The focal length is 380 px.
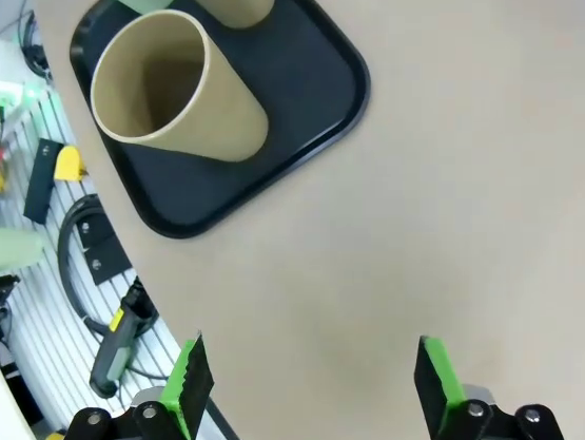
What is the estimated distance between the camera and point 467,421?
8.5 centimetres

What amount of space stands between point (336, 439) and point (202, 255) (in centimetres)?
22.8

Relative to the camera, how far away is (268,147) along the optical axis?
1.143ft

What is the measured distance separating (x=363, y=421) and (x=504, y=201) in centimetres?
24.8

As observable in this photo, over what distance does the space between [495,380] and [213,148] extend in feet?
1.07

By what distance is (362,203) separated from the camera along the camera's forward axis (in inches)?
13.18

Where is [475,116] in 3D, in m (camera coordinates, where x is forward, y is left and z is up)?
(0.312, -0.165, 0.096)

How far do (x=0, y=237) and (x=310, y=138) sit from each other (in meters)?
0.53

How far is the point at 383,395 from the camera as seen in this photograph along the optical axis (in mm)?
329

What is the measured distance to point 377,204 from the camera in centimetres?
33.2

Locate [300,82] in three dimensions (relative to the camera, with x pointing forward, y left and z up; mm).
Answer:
(341, -7, 128)

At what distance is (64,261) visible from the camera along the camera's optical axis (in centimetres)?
57.6

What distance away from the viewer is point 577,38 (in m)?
0.28

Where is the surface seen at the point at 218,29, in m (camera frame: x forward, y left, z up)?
(0.361, 0.078, 0.199)

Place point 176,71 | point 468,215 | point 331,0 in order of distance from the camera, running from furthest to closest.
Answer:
point 331,0, point 468,215, point 176,71

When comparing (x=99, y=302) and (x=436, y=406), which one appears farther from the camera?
(x=99, y=302)

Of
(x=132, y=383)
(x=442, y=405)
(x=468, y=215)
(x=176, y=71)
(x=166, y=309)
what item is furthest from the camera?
(x=132, y=383)

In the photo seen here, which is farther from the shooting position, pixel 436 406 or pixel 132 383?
pixel 132 383

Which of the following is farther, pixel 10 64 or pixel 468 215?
pixel 10 64

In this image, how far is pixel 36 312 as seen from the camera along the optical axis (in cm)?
60.1

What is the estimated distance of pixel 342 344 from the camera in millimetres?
338

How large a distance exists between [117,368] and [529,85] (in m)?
0.65

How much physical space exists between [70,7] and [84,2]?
1.19 inches
